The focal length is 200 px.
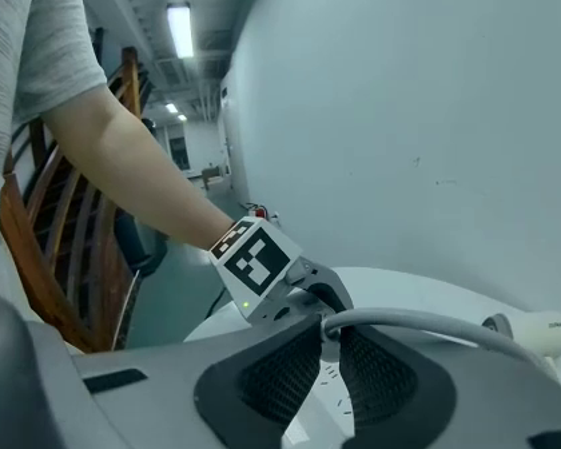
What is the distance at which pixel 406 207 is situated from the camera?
1.355 feet

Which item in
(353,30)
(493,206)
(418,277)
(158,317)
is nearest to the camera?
(493,206)

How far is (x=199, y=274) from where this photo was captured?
1933 millimetres

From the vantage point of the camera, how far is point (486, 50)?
140mm

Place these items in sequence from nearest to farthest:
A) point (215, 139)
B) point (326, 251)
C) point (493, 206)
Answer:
point (493, 206) < point (326, 251) < point (215, 139)

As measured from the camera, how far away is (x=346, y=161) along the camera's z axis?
1.973 feet

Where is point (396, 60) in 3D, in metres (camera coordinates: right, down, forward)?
(0.235, -0.367, 0.313)

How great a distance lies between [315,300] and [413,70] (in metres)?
0.486

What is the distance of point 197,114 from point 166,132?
767 mm

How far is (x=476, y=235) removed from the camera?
258 millimetres

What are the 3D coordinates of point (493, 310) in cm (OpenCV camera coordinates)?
(34.4, 15.9, 20.6)

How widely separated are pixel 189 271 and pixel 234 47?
2679 millimetres

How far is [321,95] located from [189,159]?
4080mm

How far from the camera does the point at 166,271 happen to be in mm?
2037

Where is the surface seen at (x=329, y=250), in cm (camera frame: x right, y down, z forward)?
(21.4, 11.9, 88.1)

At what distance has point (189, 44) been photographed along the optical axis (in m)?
1.740

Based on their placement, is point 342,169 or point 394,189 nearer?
point 394,189

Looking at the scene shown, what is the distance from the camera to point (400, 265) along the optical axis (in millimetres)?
476

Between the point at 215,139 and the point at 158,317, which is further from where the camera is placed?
the point at 215,139

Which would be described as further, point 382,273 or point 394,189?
point 394,189

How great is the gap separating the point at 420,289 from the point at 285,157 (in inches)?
40.02

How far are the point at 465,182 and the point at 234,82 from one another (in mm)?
2803

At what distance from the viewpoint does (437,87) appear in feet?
0.824
